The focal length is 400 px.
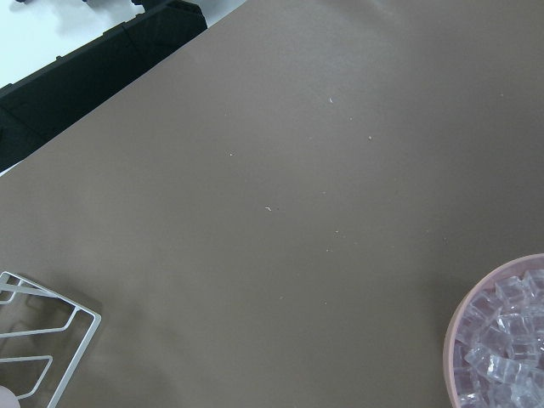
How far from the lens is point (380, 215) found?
0.458 m

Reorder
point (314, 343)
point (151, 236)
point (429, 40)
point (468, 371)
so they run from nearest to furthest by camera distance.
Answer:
point (468, 371) < point (314, 343) < point (151, 236) < point (429, 40)

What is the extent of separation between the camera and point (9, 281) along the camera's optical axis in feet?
1.521

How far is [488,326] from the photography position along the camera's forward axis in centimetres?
37.0

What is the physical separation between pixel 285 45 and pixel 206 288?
0.339 metres

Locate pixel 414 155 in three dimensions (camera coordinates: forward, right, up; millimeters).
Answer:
(478, 171, 61)

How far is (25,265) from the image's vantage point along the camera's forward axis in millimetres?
470

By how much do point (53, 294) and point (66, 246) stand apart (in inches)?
2.35

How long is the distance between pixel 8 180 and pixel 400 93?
0.515 meters

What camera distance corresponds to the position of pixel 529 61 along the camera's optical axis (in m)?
0.506

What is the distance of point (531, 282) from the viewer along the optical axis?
0.367m

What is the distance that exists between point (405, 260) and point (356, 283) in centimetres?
6.0

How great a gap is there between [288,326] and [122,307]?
18.8 cm

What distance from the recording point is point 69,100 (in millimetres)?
546

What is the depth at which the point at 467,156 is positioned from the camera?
47.2cm

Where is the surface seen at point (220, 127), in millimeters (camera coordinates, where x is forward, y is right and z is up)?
(509, -67, 102)

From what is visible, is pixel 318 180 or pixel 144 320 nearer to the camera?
pixel 144 320

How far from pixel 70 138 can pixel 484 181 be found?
1.704 feet

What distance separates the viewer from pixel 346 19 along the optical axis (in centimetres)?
54.6

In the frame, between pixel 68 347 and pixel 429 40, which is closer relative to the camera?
pixel 68 347

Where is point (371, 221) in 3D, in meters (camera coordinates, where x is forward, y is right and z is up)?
(0.457, 0.114, -0.018)

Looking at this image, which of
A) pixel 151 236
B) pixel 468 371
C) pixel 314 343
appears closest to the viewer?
pixel 468 371
